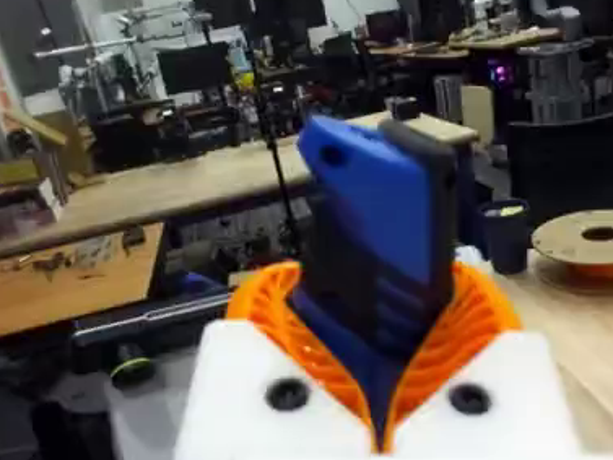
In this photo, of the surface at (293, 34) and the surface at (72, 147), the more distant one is the surface at (293, 34).
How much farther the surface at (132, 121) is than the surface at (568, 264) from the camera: 302 centimeters.
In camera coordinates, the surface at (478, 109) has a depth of 388 centimeters.
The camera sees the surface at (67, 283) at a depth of 171 centimeters.
